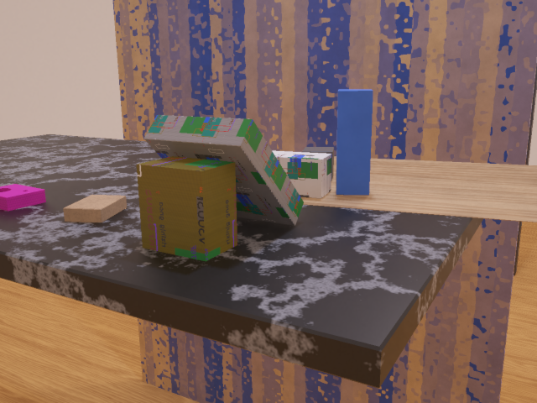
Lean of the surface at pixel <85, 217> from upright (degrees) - 0 degrees
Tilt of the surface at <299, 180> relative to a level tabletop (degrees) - 90 degrees
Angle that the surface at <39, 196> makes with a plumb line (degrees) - 1 degree
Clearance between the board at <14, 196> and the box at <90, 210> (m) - 0.077 metres
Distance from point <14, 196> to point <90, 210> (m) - 0.134 metres
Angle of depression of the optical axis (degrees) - 14 degrees
